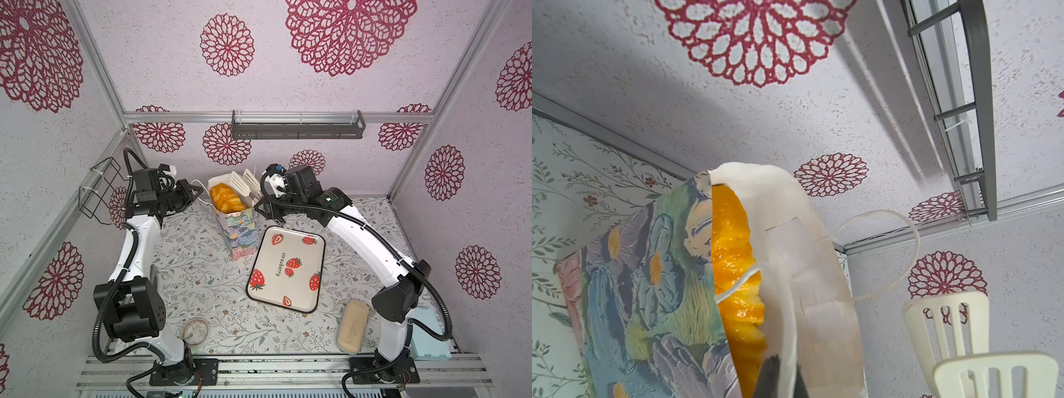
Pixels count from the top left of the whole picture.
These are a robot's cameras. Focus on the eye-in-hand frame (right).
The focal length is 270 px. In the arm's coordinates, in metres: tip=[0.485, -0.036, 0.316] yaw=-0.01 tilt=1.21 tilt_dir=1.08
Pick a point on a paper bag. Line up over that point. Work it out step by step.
Paper bag: at (651, 315)
Where the gripper would land: (543, 377)
Offset right in the image ≈ 0.001 m
Offset up in the image ≈ 0.033 m
Image right, in the arm's axes = (cos(yaw), sin(yaw)) = (cos(-0.01), sin(-0.01)) = (1.000, -0.010)
Image up, in the arm's axes = (-sin(yaw), cos(yaw)) = (0.010, 1.000)
Move = offset right × image right + offset up × image up = 0.001 × (1.000, -0.010) + 0.033 × (0.010, 1.000) = (0.001, 0.033) m
Target = tip + move = (0.485, -0.036) + (0.001, 0.033) = (0.486, -0.003) m
Length of the move = √(0.001² + 0.033²) = 0.033 m
Lined up before moving (within 0.02 m)? 0.033 ≥ 0.02, so no
